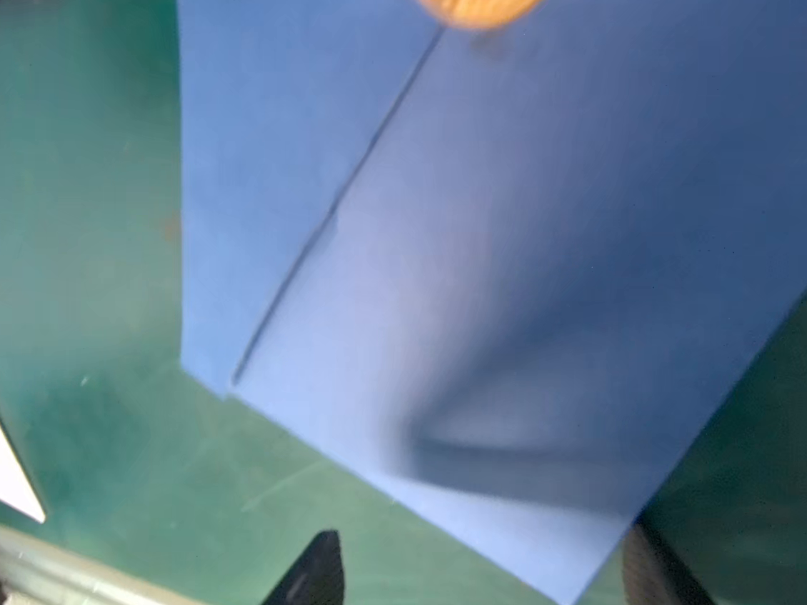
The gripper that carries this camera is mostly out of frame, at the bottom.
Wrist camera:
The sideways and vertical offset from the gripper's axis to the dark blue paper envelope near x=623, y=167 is 2.1 centimetres to the right and 7.2 centimetres up.
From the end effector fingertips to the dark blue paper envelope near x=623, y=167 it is 7.5 centimetres.
